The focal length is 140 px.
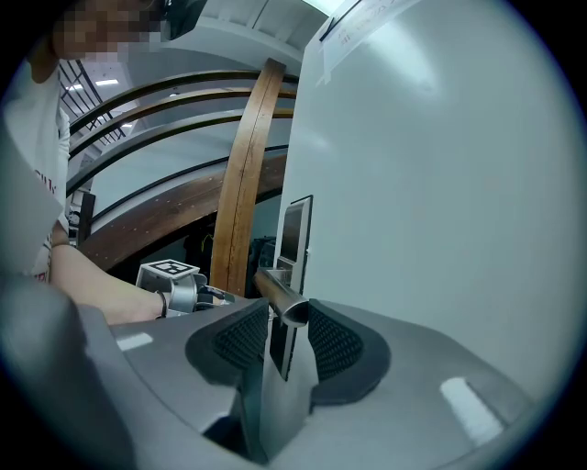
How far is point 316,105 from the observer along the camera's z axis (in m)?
0.24

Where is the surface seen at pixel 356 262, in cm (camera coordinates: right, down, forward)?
(6.5, 3.0, 13.2)

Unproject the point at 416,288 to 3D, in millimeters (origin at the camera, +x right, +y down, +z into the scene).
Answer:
(92, 41, 78)

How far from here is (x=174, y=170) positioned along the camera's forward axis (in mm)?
1472

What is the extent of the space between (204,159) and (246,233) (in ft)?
6.13

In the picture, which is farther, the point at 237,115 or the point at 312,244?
the point at 237,115

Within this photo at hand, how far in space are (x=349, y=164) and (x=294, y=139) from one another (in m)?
0.23

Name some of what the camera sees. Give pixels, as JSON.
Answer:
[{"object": "round steel door handle", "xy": [273, 286]}]

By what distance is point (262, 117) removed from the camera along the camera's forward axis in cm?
62.2

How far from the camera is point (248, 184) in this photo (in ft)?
1.97

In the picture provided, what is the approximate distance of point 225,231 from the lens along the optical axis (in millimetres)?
552

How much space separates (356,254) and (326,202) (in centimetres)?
8.4

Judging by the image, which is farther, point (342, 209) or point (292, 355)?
point (292, 355)

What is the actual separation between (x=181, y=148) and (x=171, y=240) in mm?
1769

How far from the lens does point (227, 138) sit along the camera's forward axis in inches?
72.46

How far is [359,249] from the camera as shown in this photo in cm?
13.1

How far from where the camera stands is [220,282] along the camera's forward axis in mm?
540

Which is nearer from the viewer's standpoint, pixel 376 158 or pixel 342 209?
pixel 376 158
